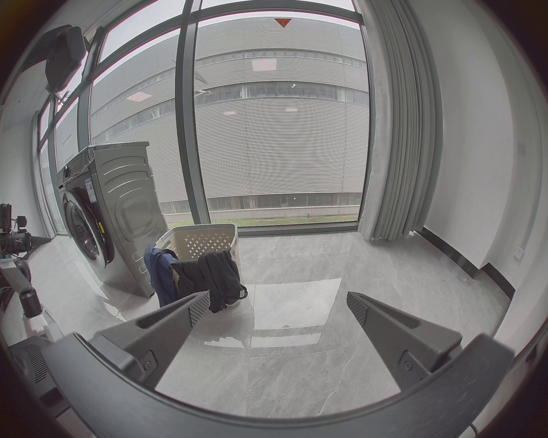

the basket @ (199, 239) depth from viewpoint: 74.3 centimeters.
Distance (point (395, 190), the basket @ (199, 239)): 134.7 centimeters.
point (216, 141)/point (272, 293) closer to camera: Point (272, 293).
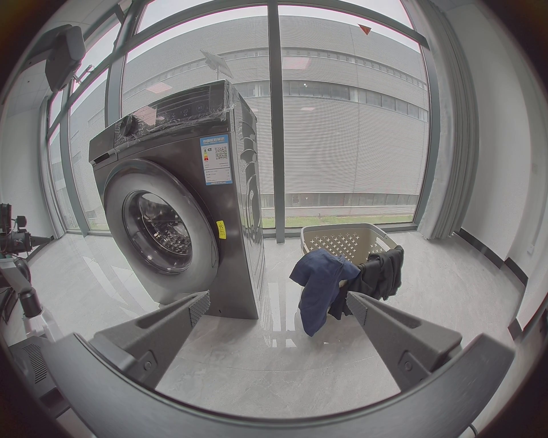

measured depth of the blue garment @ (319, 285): 41.5 centimeters.
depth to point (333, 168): 106.5 centimeters.
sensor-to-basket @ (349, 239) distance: 68.5 centimeters.
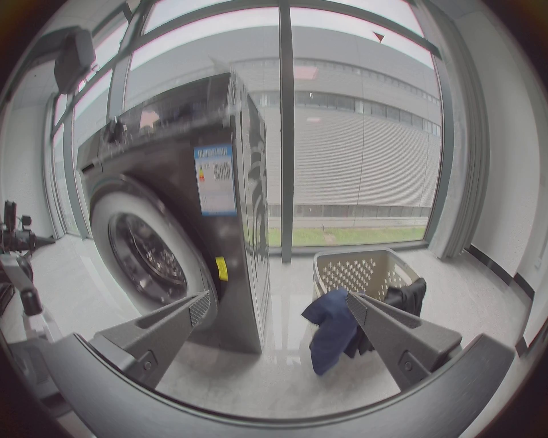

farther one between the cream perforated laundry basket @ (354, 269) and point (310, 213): Point (310, 213).
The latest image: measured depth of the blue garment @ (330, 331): 32.0 centimeters.
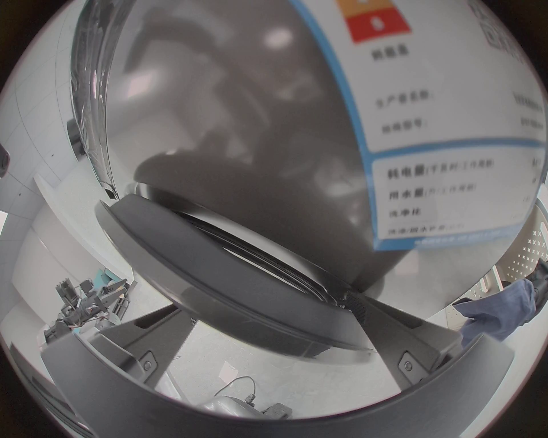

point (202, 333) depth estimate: 71.3 centimeters.
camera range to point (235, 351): 55.9 centimeters.
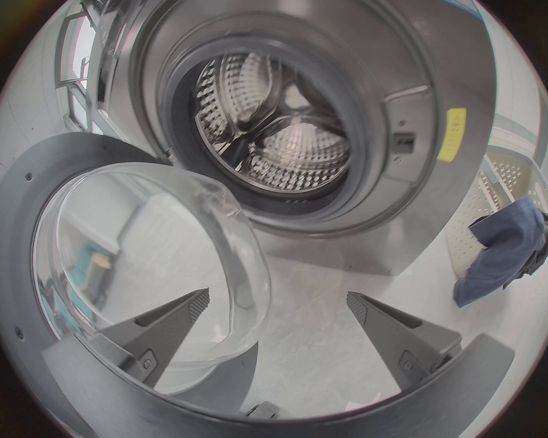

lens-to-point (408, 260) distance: 26.4 centimeters.
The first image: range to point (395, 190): 90.9 centimeters.
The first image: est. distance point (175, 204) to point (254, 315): 115.2 centimeters.
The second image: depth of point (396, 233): 117.0 centimeters.
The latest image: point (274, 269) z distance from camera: 60.3 centimeters.
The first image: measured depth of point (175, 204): 120.0 centimeters.
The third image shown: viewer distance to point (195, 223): 25.6 centimeters.
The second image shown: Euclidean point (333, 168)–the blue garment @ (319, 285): 93.3 centimeters.
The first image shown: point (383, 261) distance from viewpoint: 88.2 centimeters.
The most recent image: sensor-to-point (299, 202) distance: 30.0 centimeters.
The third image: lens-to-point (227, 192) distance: 23.2 centimeters.
